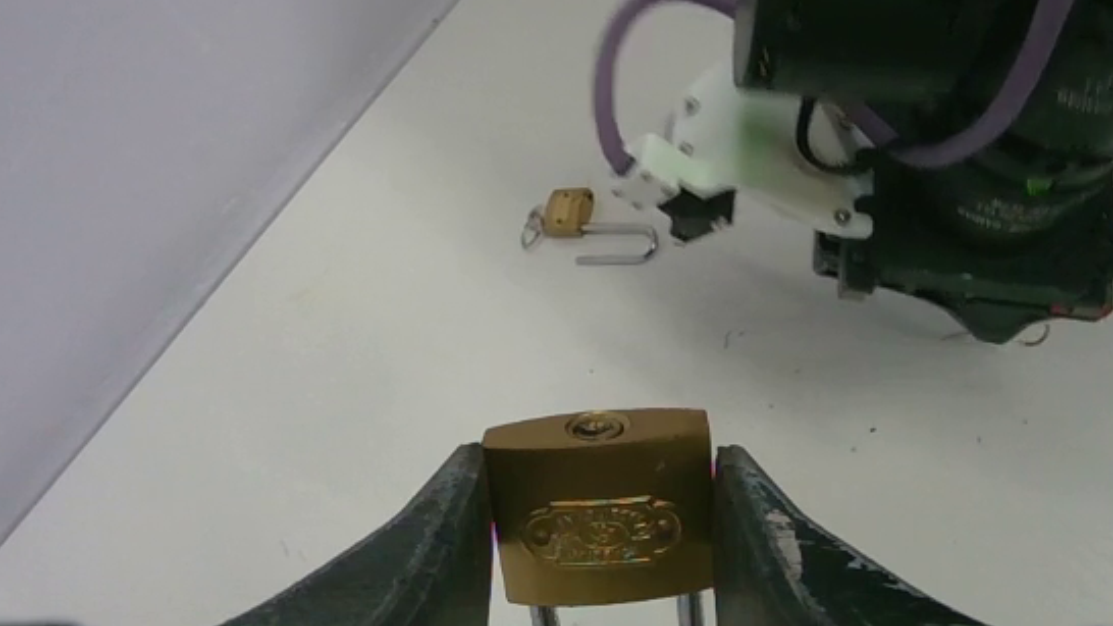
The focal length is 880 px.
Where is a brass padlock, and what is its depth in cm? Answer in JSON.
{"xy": [600, 474], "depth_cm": 13.7}
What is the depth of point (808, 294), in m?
0.462
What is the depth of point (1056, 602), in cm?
35.6
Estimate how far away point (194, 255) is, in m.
0.706
